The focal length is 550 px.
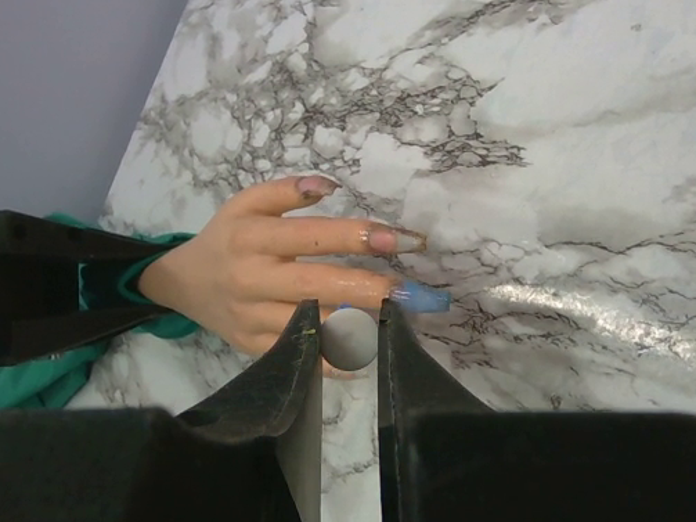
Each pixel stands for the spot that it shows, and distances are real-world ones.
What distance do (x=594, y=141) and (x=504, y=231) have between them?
60 mm

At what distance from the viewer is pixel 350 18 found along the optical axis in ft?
1.362

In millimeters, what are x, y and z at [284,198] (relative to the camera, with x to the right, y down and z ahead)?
(-30, -29, 256)

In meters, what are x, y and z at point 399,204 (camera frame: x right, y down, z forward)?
(0.031, -0.034, 0.327)

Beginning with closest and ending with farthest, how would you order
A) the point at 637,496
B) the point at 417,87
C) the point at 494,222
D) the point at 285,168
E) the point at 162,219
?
the point at 637,496 < the point at 494,222 < the point at 417,87 < the point at 285,168 < the point at 162,219

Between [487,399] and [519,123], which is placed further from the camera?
[519,123]

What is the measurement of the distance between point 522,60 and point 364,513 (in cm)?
25.7

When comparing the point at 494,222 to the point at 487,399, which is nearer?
the point at 487,399

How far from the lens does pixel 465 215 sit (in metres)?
0.290

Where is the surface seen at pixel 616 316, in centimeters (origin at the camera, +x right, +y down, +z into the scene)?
(11.3, 2.3, 22.2)

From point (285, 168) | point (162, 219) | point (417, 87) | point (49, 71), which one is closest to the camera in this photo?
point (417, 87)

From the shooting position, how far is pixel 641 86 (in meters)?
0.238

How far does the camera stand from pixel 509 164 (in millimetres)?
278

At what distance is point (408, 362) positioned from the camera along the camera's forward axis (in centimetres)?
10.1

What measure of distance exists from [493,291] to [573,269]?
41mm

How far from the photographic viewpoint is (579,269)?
0.782ft

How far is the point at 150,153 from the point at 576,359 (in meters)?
0.533

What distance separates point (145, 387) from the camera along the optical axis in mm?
485

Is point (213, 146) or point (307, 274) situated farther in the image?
point (213, 146)

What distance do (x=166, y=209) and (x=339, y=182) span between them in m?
0.249

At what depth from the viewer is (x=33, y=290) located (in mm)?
300

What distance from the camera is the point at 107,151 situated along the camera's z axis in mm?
704

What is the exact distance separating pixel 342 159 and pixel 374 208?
0.055 meters
